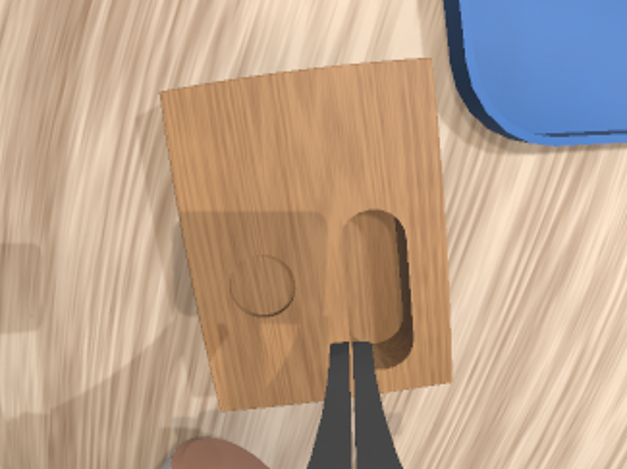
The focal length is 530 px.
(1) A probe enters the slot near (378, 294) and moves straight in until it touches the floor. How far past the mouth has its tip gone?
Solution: 2.8 centimetres
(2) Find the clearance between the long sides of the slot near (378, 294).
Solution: 2.8 centimetres
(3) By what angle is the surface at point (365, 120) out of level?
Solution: 0 deg
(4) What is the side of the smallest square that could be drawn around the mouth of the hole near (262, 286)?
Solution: 2.8 centimetres
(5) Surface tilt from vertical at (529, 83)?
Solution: 90 deg
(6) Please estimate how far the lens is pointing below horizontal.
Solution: 76 deg
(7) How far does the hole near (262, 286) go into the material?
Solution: 0.3 centimetres
